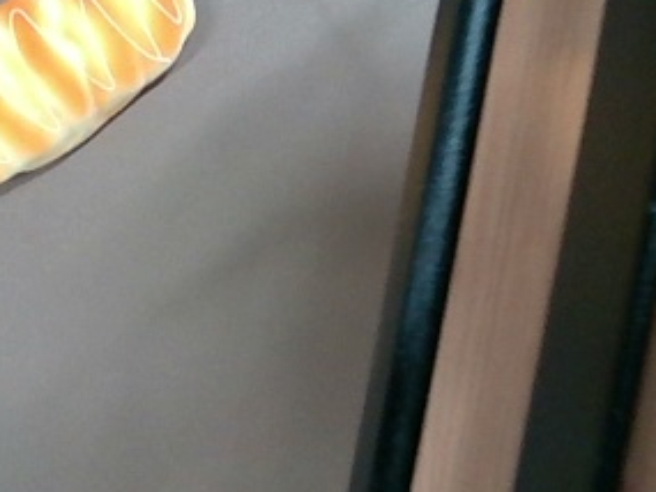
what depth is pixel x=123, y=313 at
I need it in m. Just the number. 0.385
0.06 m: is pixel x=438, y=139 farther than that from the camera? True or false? True.
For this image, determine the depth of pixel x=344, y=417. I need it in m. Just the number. 0.405
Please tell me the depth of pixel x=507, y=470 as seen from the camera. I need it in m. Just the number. 0.182
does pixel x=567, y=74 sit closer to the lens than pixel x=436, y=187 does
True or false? False.
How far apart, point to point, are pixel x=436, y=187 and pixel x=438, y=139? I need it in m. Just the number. 0.008
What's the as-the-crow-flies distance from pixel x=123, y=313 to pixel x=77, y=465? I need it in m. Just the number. 0.071
